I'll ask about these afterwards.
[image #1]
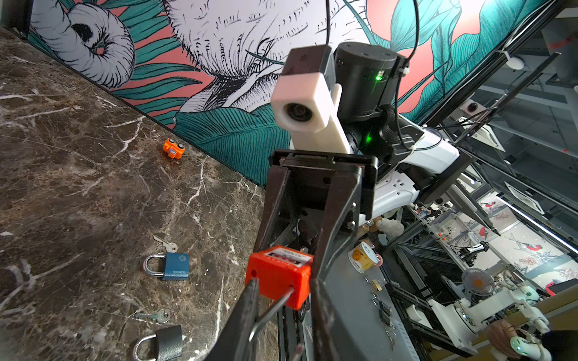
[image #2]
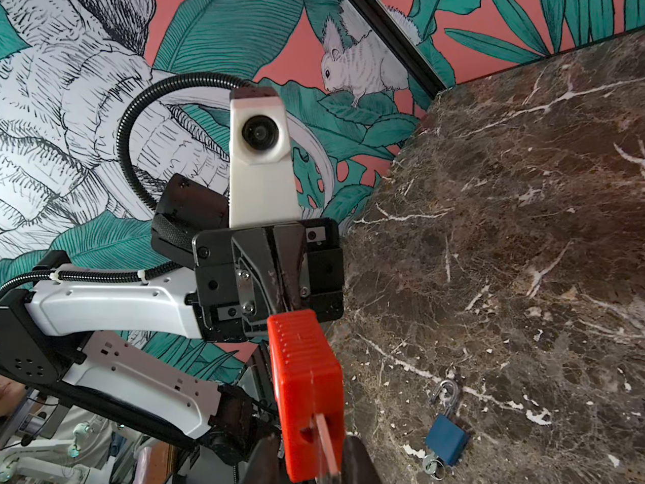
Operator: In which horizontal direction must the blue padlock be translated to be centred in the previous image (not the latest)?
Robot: Right.
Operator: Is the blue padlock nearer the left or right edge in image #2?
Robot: Right.
